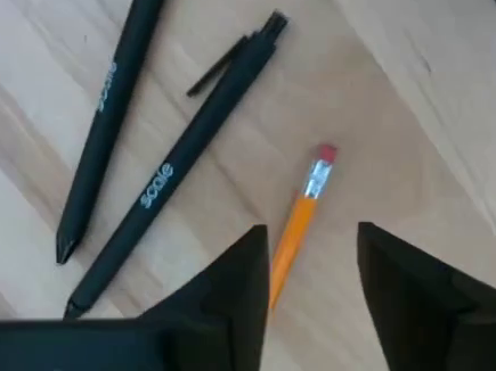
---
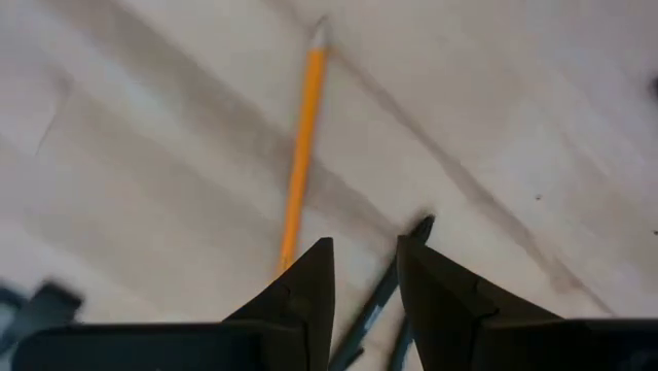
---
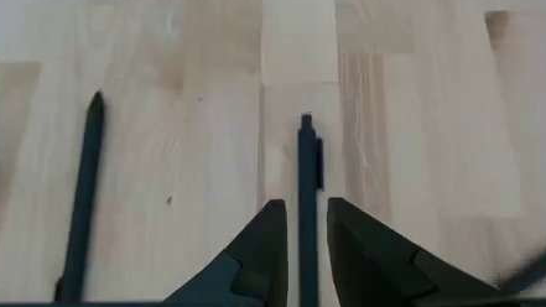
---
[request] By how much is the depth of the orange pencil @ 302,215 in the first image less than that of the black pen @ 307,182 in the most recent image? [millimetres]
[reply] 82 millimeters
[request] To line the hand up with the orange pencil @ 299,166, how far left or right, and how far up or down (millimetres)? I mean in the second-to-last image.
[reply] 27 millimeters left; 7 millimeters up
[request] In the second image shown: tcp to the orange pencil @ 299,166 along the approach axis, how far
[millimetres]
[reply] about 70 millimeters
